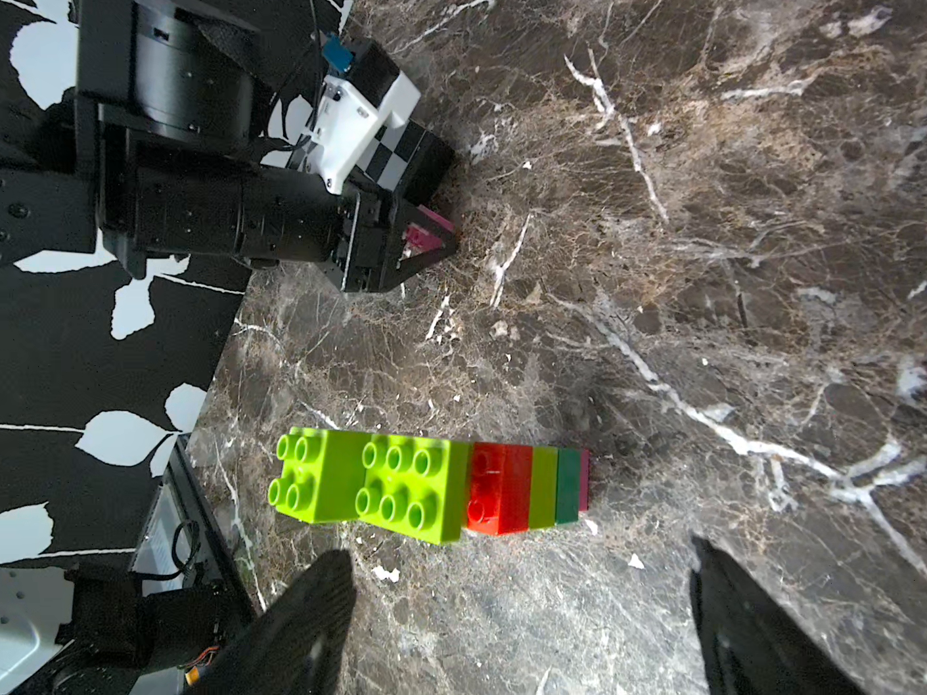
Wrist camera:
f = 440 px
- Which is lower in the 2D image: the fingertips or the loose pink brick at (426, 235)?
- the fingertips
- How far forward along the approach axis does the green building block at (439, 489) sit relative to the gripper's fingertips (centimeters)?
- 4.8 centimetres
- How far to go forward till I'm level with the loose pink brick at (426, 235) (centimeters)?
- 26.9 centimetres
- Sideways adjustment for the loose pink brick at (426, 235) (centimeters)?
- 7.4 centimetres left
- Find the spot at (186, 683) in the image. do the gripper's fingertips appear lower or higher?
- higher
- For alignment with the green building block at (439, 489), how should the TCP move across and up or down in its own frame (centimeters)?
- 2.8 centimetres left / 3.0 centimetres down
